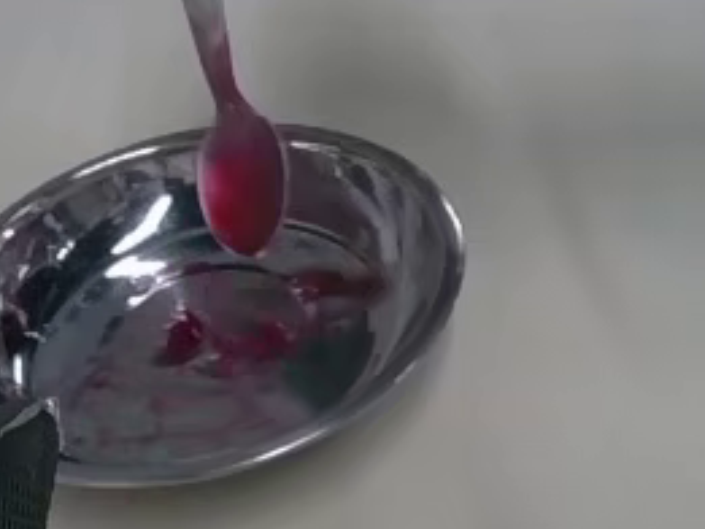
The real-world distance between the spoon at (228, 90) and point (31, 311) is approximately 0.080 m.
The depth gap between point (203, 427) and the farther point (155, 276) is 0.044 m.
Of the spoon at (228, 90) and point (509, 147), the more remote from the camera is point (509, 147).
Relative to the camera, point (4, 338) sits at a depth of 0.278 m.
